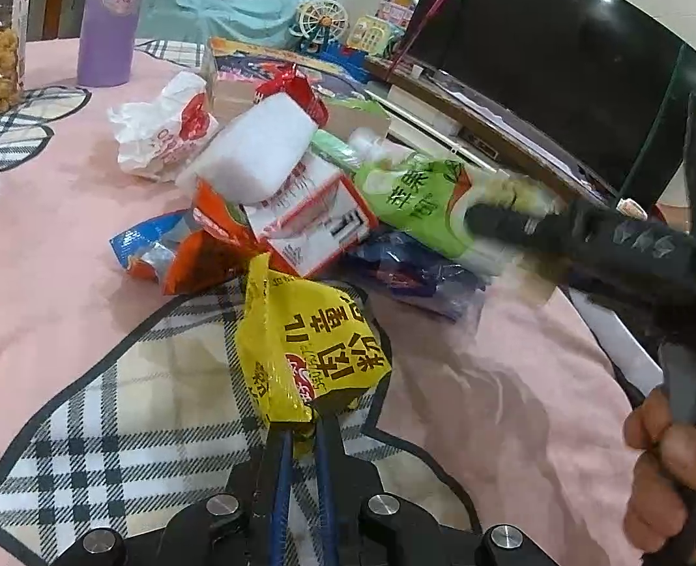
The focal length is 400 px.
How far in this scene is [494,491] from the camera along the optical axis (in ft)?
0.523

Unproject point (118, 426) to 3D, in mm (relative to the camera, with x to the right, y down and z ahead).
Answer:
(-79, 49, 117)

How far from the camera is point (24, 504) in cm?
8.1

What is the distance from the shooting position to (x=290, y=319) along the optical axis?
0.438 feet

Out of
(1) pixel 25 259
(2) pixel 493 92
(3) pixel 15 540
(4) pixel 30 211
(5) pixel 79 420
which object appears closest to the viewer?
(3) pixel 15 540

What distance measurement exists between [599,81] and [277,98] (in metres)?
1.484

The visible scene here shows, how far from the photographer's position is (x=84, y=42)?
294mm

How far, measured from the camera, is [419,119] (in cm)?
146.7

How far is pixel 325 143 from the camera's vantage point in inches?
10.00

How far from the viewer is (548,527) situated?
0.506 feet

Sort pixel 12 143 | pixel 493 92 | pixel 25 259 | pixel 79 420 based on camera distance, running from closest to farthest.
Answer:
pixel 79 420 < pixel 25 259 < pixel 12 143 < pixel 493 92

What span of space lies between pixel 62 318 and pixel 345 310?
11.7 centimetres

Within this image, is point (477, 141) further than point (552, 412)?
Yes

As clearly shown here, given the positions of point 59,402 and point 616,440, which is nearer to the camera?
point 59,402

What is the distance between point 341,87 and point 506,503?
1.336 feet

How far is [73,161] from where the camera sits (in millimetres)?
214

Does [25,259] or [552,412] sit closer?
[25,259]

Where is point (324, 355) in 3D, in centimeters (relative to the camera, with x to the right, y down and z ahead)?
(-0.8, 2.5, 13.5)

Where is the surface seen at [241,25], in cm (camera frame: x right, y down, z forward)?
(-43.2, -118.1, 150.3)

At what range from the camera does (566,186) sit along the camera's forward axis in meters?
1.203

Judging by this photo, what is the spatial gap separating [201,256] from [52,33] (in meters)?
2.742

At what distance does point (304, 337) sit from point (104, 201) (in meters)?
0.154

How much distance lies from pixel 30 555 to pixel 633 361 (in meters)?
0.398
